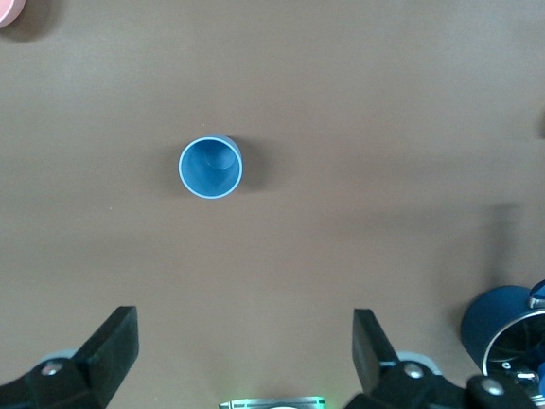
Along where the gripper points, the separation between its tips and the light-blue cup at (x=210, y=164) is 16 inches.
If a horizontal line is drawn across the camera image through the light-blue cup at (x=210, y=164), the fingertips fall below it.
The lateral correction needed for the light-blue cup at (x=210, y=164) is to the left.
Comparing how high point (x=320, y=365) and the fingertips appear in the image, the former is lower.
